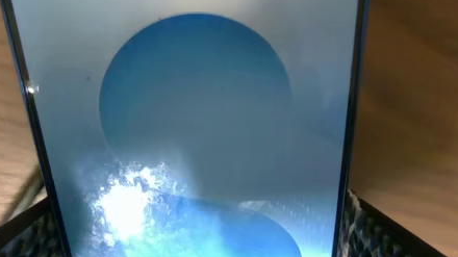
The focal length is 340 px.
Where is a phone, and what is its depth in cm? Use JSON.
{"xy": [184, 14], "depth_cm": 6.6}
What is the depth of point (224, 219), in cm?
7.8
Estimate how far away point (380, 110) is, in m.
0.087
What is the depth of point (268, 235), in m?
0.080
